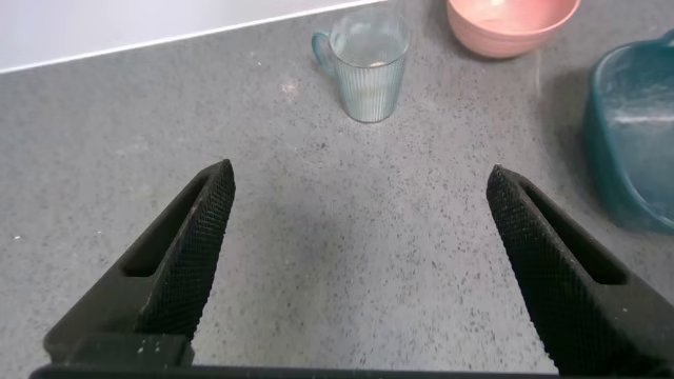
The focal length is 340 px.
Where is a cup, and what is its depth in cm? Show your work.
Location: (361, 52)
Opposite edges: (338, 81), (408, 43)
Size in the image = √((408 - 338)² + (81 - 43)²) = 80 px
Physical size ≈ 8.3 cm
Distance = focal length × physical size / size in the image = 340 × 8.3 / 80 = 35.3 cm
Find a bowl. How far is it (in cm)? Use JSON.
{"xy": [628, 122], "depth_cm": 38.7}
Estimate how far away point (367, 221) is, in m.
0.379
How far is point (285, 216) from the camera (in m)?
0.391
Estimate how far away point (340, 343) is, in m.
0.332
